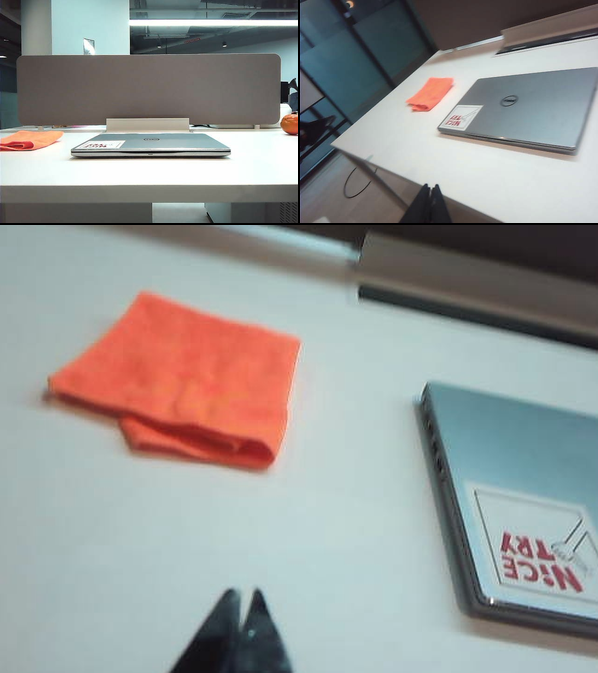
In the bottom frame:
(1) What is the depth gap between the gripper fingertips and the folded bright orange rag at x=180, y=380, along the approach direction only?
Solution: Estimated 31 centimetres.
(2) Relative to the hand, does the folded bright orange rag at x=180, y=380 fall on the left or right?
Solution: The folded bright orange rag at x=180, y=380? left.
